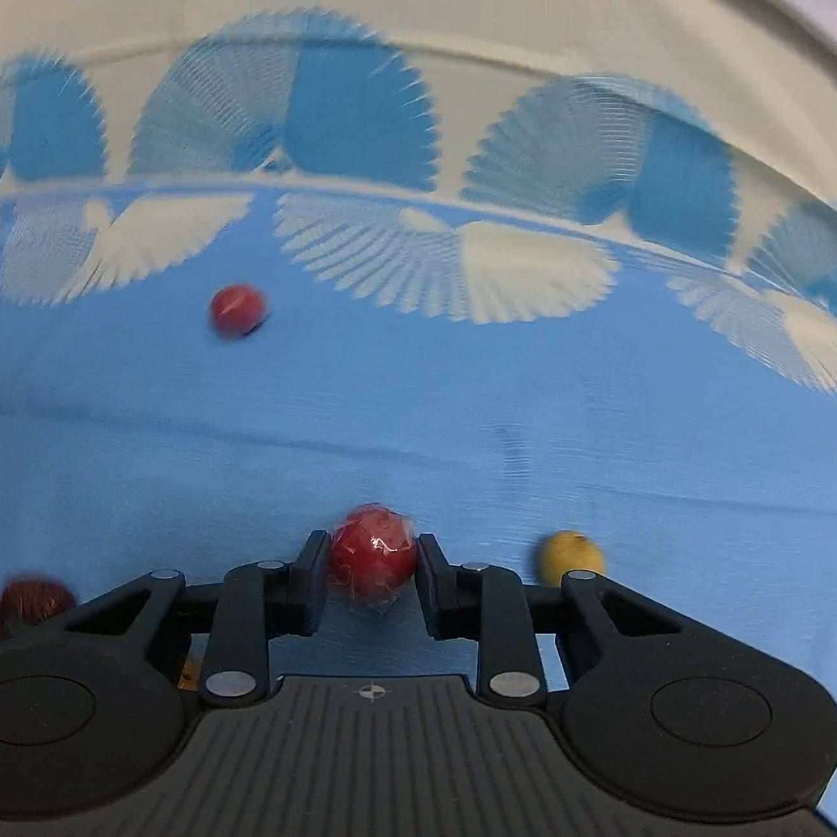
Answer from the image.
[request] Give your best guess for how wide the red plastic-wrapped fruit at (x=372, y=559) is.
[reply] 2.4 cm
